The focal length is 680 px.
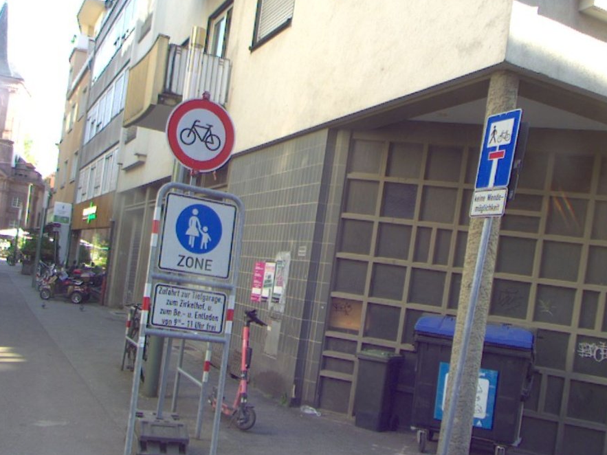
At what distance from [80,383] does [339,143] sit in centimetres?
451

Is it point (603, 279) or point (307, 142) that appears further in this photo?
point (307, 142)

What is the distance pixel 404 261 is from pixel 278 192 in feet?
8.30

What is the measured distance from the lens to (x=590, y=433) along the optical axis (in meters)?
7.73

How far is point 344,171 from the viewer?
29.4 feet

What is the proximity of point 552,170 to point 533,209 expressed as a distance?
0.47 meters

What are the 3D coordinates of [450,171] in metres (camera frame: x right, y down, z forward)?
(1.84, -0.66, 8.65)

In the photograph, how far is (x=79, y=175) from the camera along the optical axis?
33334 millimetres

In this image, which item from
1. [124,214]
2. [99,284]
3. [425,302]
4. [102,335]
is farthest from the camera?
[99,284]

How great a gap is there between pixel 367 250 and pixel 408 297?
806 mm

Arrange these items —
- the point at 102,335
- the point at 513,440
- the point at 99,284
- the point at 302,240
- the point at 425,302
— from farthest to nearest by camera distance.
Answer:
the point at 99,284, the point at 102,335, the point at 302,240, the point at 425,302, the point at 513,440

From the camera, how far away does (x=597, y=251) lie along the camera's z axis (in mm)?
7921

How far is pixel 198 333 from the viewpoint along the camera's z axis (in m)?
5.23

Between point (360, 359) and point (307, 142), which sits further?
point (307, 142)

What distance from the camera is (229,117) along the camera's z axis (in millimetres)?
5870

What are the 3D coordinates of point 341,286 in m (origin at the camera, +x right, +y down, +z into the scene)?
(0.51, 0.76, 8.90)

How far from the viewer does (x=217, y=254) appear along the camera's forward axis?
5.35 metres

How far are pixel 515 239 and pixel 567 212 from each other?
0.66 meters

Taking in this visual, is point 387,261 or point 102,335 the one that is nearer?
point 387,261

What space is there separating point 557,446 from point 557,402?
48 cm

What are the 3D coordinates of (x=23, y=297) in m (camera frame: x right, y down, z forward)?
(-9.36, 2.25, 22.21)

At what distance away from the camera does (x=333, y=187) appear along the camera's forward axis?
8.98 metres

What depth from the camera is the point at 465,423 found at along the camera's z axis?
19.3 feet
